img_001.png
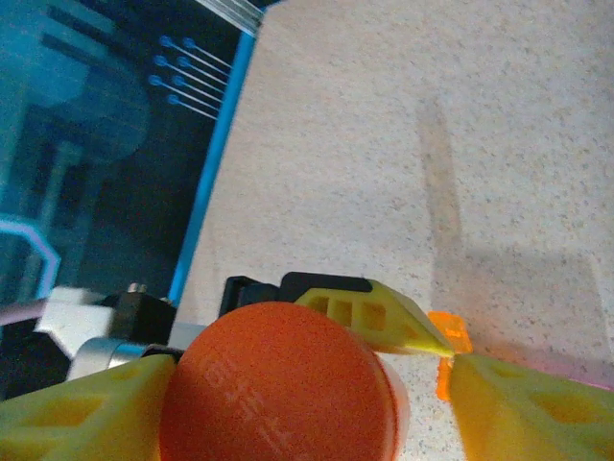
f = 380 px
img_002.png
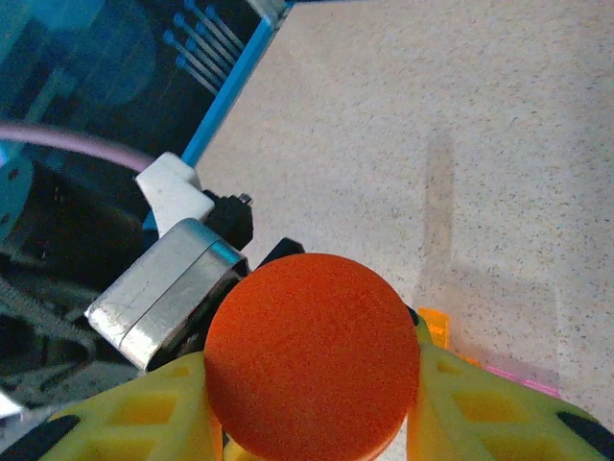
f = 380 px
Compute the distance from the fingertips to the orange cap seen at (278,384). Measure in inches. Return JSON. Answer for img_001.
{"answer_in": 0.7}
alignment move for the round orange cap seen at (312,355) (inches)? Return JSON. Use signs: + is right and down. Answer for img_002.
{"right_in": 0.0, "down_in": -0.6}
